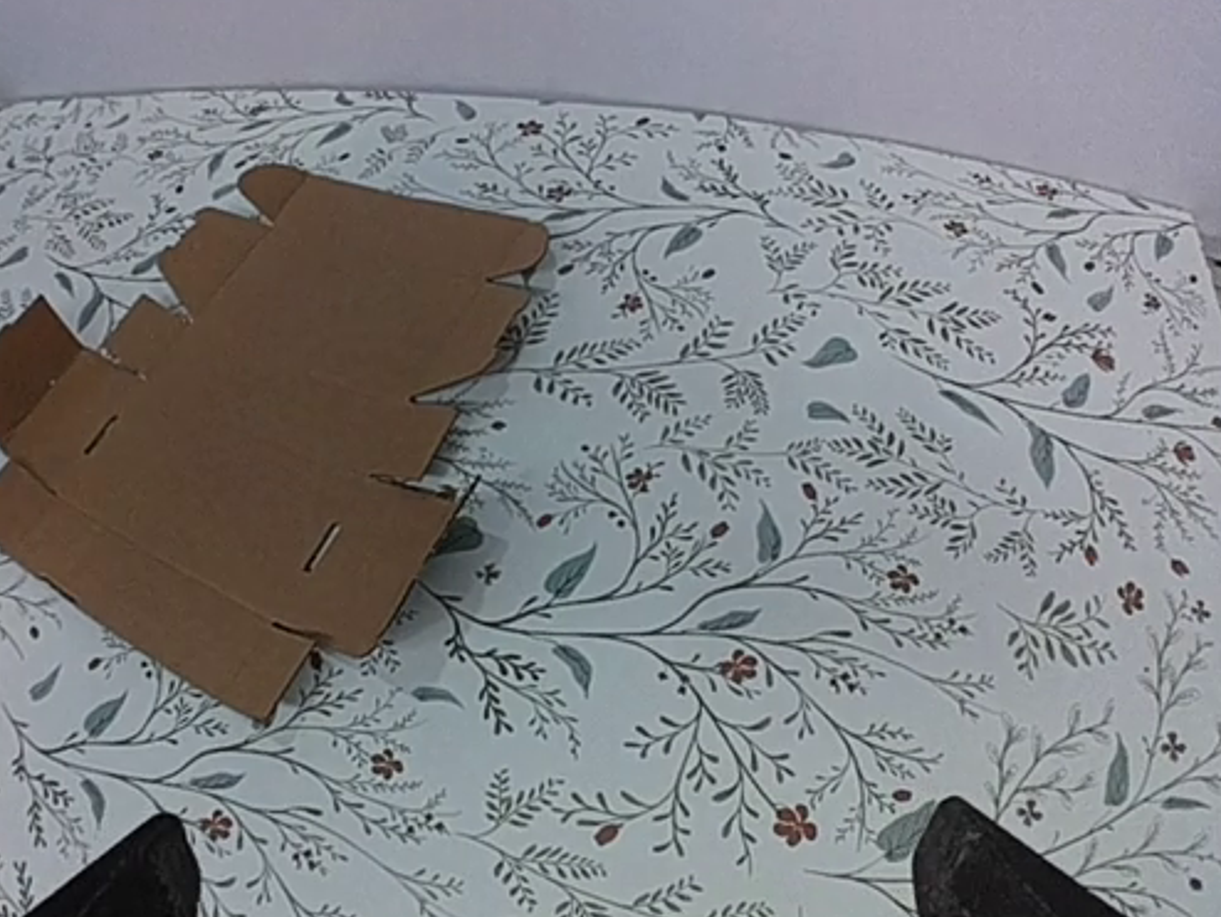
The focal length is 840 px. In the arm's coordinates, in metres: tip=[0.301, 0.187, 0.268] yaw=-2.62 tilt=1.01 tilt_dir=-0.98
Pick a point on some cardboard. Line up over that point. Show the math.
Cardboard: pixel (208, 473)
Going straight down, the gripper lands at: (623, 900)
Offset right in the picture: about -0.215 m
Offset up in the picture: about 0.217 m
Picture right, in the arm's axes = (cos(yaw), sin(yaw)) = (cos(-2.62), sin(-2.62)) = (-0.867, -0.498)
Picture up, in the arm's axes = (-sin(yaw), cos(yaw)) = (0.498, -0.867)
Move = offset right * picture right + offset up * picture up = -0.215 * (-0.867, -0.498) + 0.217 * (0.498, -0.867) = (0.294, -0.081) m
New position = tip + move = (0.301, 0.187) + (0.294, -0.081) = (0.595, 0.106) m
Length of the move = sqrt(0.294^2 + (-0.081)^2) = 0.305 m
Already lined up (within 0.02 m)? 0.305 >= 0.02, so no
